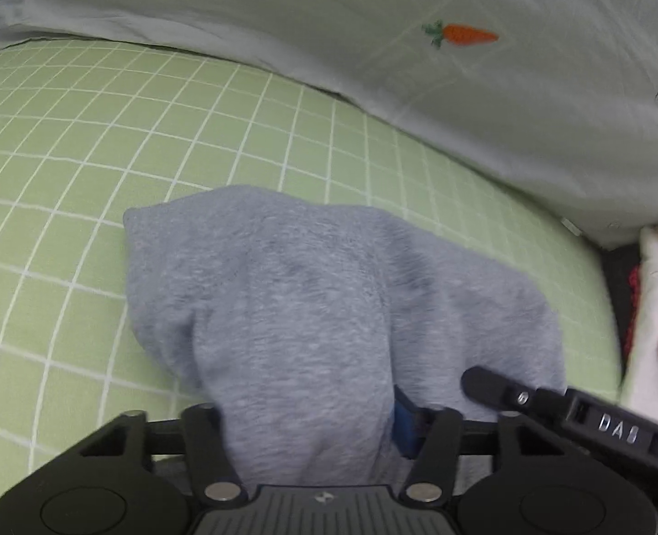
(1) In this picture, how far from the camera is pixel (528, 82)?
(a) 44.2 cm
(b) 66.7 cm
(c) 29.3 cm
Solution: c
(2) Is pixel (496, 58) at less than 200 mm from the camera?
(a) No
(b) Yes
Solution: a
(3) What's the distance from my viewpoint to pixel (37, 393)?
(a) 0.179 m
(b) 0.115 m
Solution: b
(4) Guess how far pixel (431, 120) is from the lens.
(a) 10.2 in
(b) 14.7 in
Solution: b
